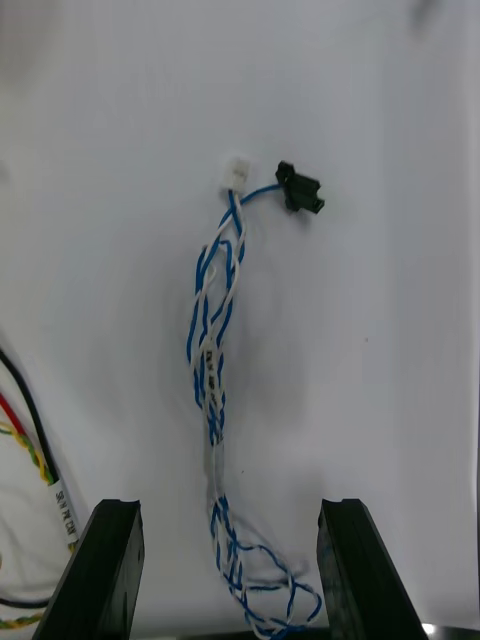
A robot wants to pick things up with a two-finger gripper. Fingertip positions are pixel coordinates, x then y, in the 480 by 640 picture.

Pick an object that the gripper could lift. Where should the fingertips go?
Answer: [[242, 218], [349, 154]]

